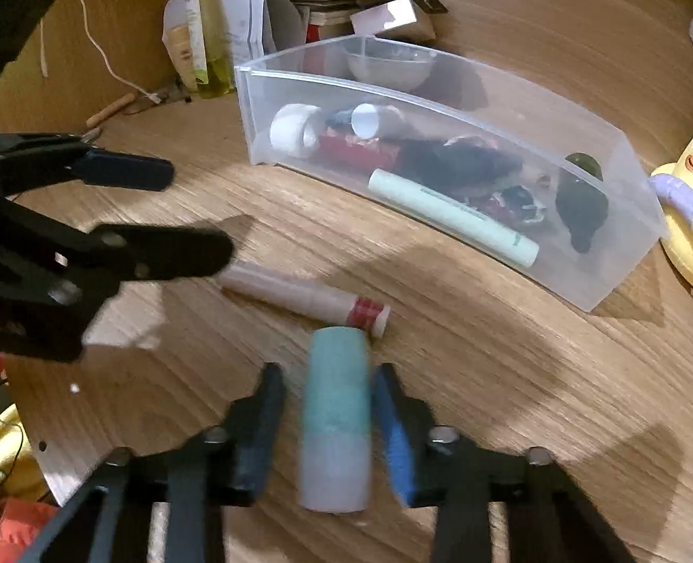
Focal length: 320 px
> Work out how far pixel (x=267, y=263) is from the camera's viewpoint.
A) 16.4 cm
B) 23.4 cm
A
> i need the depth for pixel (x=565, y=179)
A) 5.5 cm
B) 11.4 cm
B
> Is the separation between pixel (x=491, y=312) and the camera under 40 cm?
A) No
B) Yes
B
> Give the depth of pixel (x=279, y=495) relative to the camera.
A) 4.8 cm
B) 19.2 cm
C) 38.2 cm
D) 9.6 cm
D
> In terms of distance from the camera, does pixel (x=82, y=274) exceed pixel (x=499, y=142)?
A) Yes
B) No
B
